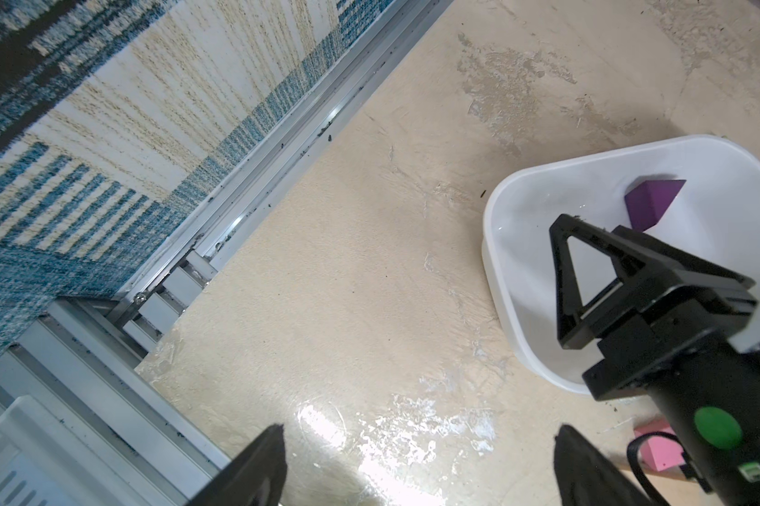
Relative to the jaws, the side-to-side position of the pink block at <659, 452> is 20.3 centimetres right.
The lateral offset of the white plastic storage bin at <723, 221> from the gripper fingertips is 28.2 centimetres right.
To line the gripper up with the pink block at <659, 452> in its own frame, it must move 16.2 centimetres down.
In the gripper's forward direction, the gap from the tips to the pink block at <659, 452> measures 10.2 centimetres.
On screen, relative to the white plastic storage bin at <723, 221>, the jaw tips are lower.
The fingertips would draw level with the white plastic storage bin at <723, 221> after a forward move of 20.9 centimetres.
